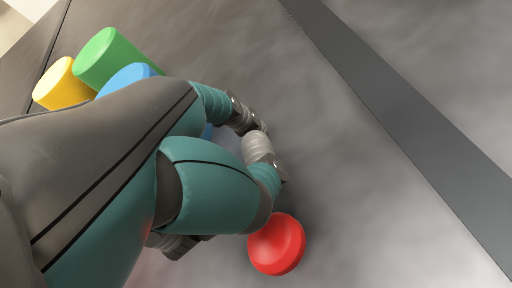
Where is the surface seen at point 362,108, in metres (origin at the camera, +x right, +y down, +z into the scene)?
(0.060, -0.020, 0.189)

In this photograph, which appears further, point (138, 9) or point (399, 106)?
point (138, 9)

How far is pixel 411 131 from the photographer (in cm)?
16.2

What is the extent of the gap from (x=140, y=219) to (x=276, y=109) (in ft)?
0.546

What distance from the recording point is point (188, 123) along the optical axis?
11.4 centimetres

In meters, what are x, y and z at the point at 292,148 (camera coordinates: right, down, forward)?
(0.022, 0.003, 0.203)

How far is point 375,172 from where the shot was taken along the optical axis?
0.165 meters

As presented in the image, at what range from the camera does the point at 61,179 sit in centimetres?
6.1

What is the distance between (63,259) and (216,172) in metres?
0.048

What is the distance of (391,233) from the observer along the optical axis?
146 millimetres

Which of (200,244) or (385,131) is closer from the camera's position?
(385,131)

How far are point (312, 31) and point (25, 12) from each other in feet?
11.821

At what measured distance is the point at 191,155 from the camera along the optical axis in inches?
3.65

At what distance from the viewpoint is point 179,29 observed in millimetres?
403

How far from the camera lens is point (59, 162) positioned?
0.205 feet

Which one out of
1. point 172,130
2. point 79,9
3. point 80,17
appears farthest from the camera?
point 79,9

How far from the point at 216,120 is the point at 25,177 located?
114 mm

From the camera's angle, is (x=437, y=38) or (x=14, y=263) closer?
(x=14, y=263)

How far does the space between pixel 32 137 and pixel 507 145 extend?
0.164 meters

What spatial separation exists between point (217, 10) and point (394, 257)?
31.8 centimetres

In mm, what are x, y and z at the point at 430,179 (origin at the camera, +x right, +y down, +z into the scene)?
(76, 15, 145)

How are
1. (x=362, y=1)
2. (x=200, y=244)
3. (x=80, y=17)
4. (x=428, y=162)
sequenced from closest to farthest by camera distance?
(x=428, y=162), (x=200, y=244), (x=362, y=1), (x=80, y=17)

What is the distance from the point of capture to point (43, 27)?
103.6cm
